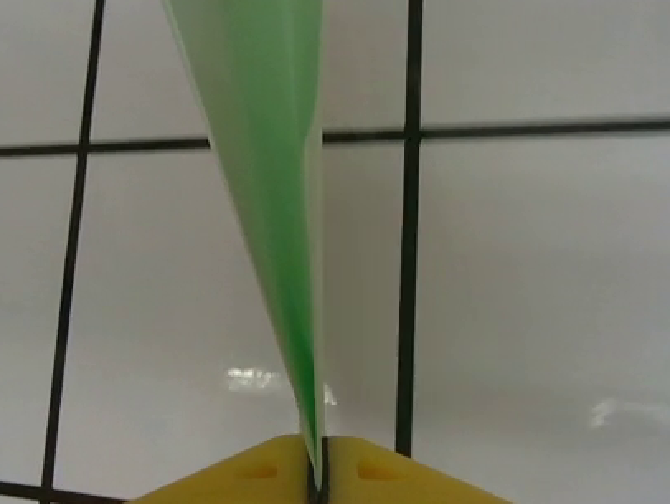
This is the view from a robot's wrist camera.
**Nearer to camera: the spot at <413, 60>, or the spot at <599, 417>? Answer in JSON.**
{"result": "spot at <599, 417>"}

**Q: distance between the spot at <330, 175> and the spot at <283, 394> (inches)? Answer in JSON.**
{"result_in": 2.3}

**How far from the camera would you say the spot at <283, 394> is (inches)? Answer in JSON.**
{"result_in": 6.6}

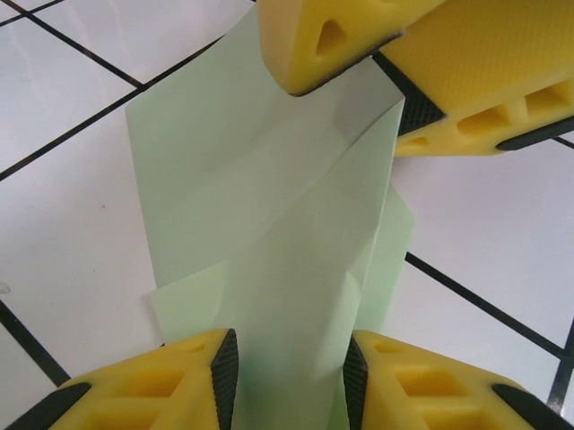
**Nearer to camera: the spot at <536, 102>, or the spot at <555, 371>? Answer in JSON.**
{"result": "spot at <536, 102>"}

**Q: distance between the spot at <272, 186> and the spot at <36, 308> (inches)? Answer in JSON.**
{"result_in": 3.5}

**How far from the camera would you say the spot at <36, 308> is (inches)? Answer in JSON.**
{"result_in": 4.4}

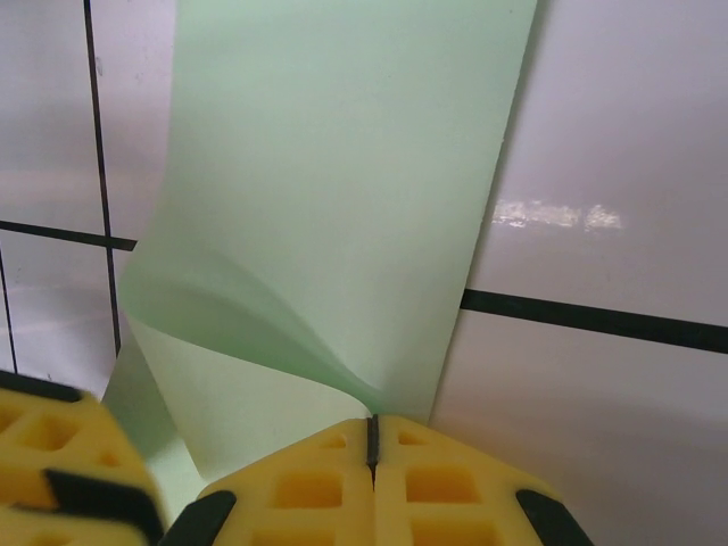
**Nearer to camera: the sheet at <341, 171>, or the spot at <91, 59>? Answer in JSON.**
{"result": "sheet at <341, 171>"}

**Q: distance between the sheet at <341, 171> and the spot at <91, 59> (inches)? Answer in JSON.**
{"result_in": 4.1}

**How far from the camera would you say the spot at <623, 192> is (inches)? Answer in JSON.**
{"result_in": 2.7}

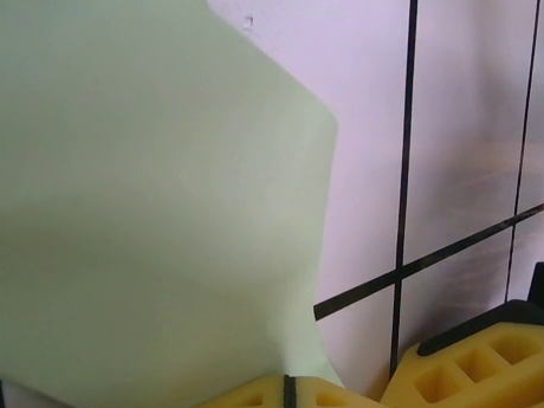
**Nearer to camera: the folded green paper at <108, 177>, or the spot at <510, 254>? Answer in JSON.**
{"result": "folded green paper at <108, 177>"}

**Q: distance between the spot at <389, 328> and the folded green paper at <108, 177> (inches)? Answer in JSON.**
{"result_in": 3.6}

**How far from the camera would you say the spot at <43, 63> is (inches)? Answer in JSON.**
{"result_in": 2.2}

